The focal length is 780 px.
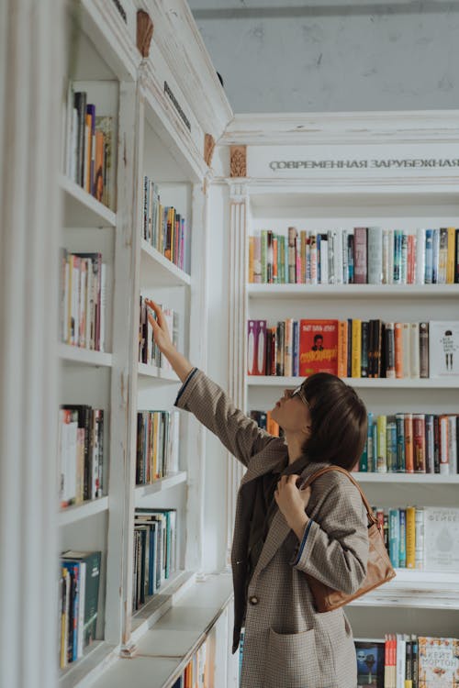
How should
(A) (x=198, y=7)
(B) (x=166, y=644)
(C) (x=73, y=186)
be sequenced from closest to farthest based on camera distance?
(C) (x=73, y=186)
(B) (x=166, y=644)
(A) (x=198, y=7)

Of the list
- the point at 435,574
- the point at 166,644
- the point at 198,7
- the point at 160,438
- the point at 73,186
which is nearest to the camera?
the point at 73,186

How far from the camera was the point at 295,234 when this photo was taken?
3188mm

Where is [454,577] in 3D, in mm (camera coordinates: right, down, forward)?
(881, 913, 3033)

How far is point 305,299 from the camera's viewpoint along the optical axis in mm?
3344

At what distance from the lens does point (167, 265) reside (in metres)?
2.50

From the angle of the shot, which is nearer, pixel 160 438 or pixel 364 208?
pixel 160 438

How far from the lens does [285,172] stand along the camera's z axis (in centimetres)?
316

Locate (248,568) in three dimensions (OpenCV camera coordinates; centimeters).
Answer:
(5, 59, 204)

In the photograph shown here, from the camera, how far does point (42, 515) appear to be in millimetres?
661

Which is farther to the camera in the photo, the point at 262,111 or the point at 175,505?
the point at 262,111

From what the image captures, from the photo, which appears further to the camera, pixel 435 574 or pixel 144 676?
pixel 435 574

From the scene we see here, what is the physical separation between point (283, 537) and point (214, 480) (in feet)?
4.01

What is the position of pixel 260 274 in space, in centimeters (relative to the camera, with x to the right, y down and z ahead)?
(13, -29, 320)

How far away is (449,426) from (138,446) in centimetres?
140

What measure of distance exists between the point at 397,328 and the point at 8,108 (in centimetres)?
260

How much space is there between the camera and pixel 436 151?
3104 millimetres

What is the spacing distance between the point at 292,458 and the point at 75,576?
25.7 inches

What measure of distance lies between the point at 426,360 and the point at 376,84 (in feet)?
4.33

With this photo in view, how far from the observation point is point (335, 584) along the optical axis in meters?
1.79

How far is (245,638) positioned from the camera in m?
1.89

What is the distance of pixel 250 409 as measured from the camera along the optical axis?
3.35 m

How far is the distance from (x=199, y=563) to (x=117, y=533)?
1.08 m
